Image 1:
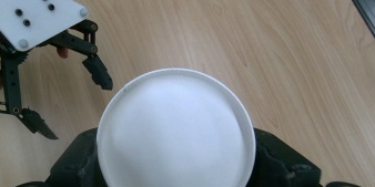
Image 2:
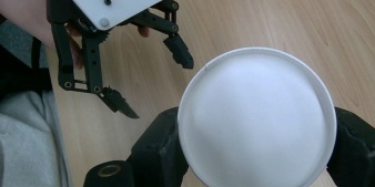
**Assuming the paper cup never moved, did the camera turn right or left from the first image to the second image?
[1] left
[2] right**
[1]

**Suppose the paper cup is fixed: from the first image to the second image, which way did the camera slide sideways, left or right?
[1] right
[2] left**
[2]

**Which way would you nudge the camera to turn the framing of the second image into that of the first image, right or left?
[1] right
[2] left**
[1]

